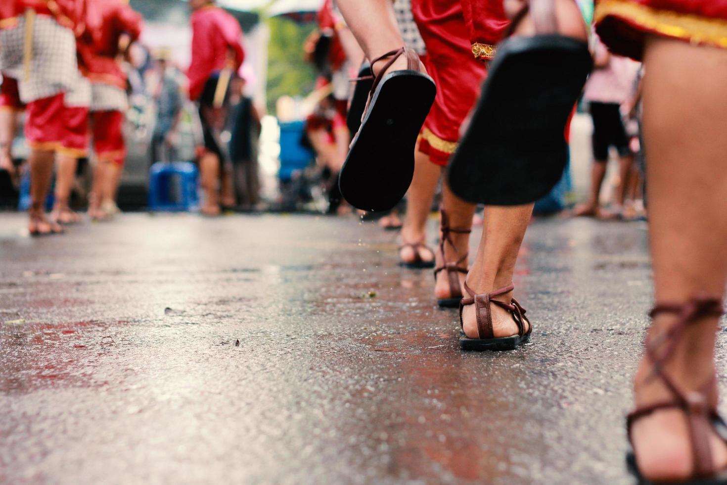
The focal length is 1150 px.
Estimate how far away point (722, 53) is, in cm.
123.6
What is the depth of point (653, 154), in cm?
126.5
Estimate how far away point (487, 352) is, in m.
1.675
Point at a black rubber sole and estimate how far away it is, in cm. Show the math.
Pixel: (521, 122)
Edges: (482, 202), (561, 36)
Size in pixels = sqrt((561 - 482)^2 + (202 - 36)^2) = 184 px
Actual size: about 20.7 cm
Depth = focal length * actual size / size in pixels = 1150 * 20.7 / 184 = 129.4 cm
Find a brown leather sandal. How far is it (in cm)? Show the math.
Pixel: (387, 134)
Edges: (364, 209), (414, 52)
Size in pixels = sqrt((414 - 364)^2 + (209 - 52)^2) = 165 px
Actual size: about 23.7 cm
Depth = focal length * actual size / size in pixels = 1150 * 23.7 / 165 = 165.2 cm
